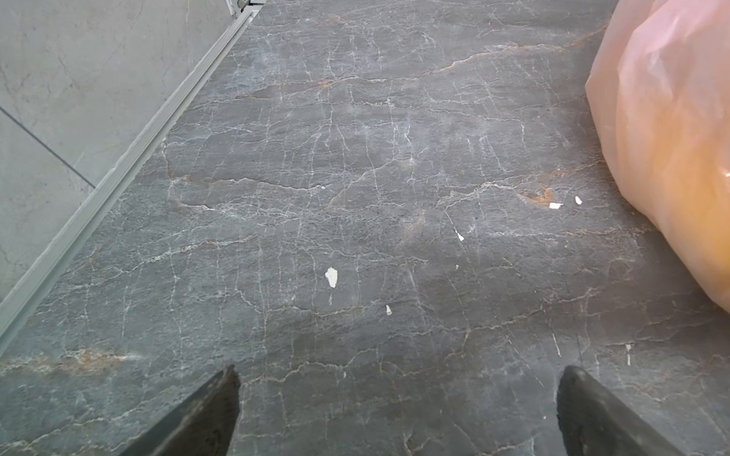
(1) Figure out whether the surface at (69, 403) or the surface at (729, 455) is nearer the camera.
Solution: the surface at (729, 455)
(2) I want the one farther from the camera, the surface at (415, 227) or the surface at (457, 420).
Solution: the surface at (415, 227)
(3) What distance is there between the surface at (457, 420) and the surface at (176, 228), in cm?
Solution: ~17.8 centimetres
